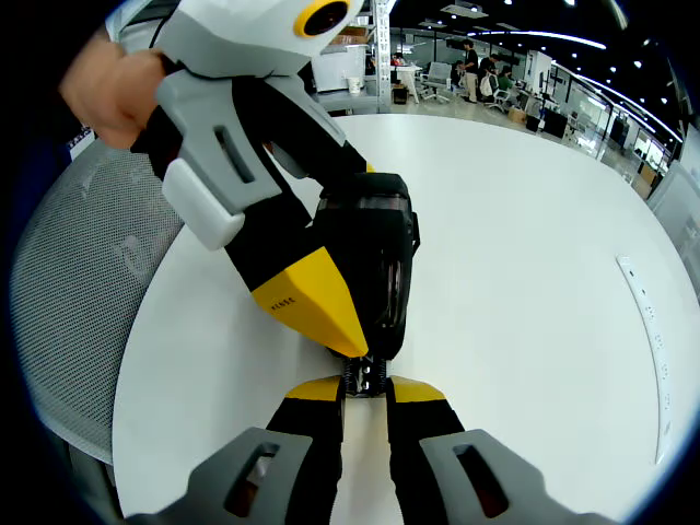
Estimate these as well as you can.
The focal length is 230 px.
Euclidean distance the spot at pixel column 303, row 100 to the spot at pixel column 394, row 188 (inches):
3.1
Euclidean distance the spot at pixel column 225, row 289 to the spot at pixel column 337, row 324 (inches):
5.5
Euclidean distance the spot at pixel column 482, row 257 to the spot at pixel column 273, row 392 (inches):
7.3
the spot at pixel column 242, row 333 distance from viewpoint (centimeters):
14.8
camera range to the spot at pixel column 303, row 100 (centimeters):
10.6
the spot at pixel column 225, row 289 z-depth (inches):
6.8
